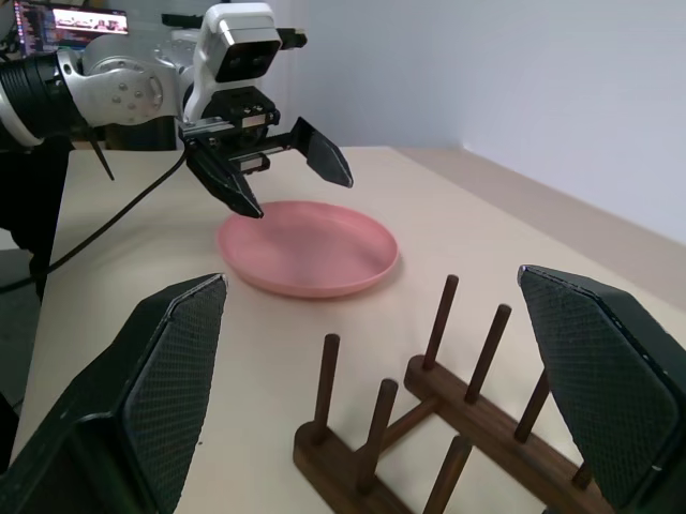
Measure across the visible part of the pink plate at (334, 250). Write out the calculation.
True span ≈ 18.0 cm
Endpoints: (220, 250), (399, 250)
Span in pixels = 399 - 220 = 179 px
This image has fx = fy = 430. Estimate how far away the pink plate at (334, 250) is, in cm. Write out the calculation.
Depth = focal length · true span / span in pixels = 430 · 18.0 / 179 = 43.2 cm
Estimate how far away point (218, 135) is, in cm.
30.6
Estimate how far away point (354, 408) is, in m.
0.276
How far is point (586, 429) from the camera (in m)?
0.076
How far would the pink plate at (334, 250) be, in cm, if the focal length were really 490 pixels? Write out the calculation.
Depth = focal length · true span / span in pixels = 490 · 18.0 / 179 = 49.3 cm
